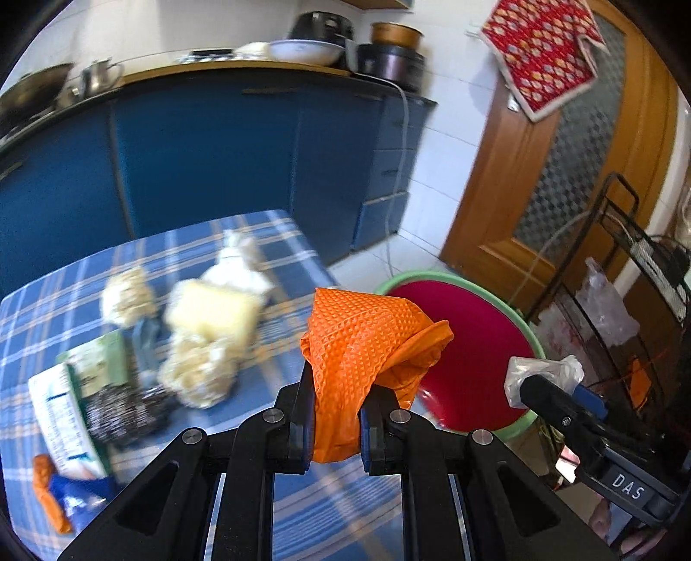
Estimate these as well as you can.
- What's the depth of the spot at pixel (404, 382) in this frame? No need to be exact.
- 11 cm.
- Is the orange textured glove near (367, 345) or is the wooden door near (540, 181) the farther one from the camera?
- The wooden door.
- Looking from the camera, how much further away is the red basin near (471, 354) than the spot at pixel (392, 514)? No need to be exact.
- 27 cm.
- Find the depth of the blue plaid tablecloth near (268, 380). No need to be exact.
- 19 cm.
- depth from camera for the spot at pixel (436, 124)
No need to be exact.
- 102 cm.
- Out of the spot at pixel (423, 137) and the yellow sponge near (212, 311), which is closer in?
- The yellow sponge near (212, 311).
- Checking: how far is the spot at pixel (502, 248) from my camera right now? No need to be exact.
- 106 cm.
